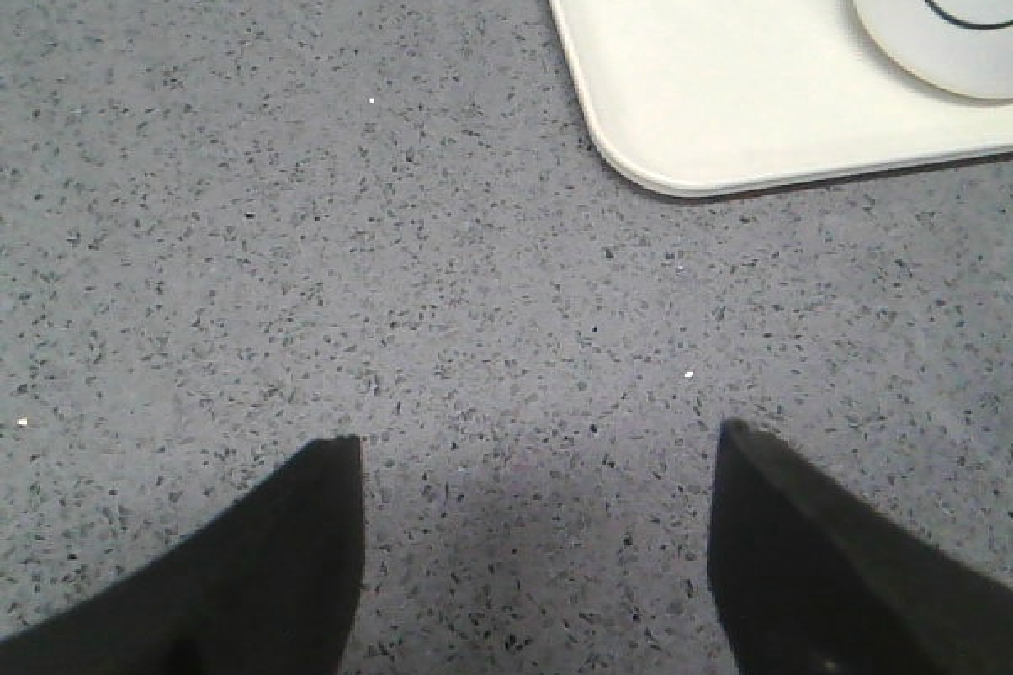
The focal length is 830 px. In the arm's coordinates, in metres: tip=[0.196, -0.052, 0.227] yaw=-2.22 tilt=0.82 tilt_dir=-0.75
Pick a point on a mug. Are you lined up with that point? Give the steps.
Mug: at (970, 9)
Spot straight below the gripper: (475, 613)
Gap right in the image: about 0.145 m
Gap up in the image: about 0.181 m
Image right, in the arm's axes = (cos(yaw), sin(yaw)) = (cos(-2.22), sin(-2.22)) = (-0.605, -0.797)
Image up, in the arm's axes = (-sin(yaw), cos(yaw)) = (0.797, -0.605)
Move = gap right * image right + gap up * image up = 0.145 * (-0.605, -0.797) + 0.181 * (0.797, -0.605) = (0.057, -0.225) m
Goal = tip + move = (0.196, -0.052) + (0.057, -0.225) = (0.253, -0.277) m
Distance to move = sqrt(0.057^2 + (-0.225)^2) = 0.232 m
Lined up (within 0.02 m)? 0.232 >= 0.02, so no
